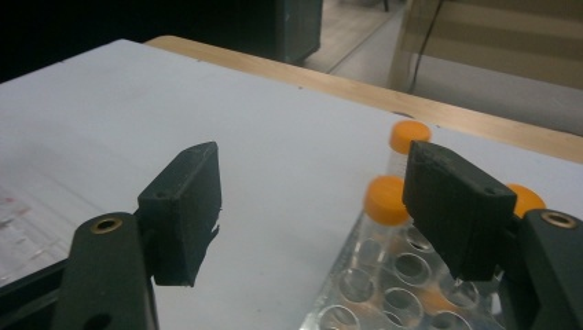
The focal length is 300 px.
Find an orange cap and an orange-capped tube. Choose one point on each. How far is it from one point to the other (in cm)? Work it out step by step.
Orange cap: at (385, 209), depth ~ 12.4 cm
Orange-capped tube: at (528, 201), depth ~ 11.3 cm
Offset in the image plane ~ 5.2 cm
Depth offset = 12.4 - 11.3 = 1.1 cm
Total distance = sqrt(offset in the image plane**2 + depth offset**2) = sqrt(5.2**2 + 1.1**2) = 5.3 cm
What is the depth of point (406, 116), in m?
0.440
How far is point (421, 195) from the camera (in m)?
0.092
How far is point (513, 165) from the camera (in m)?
0.336
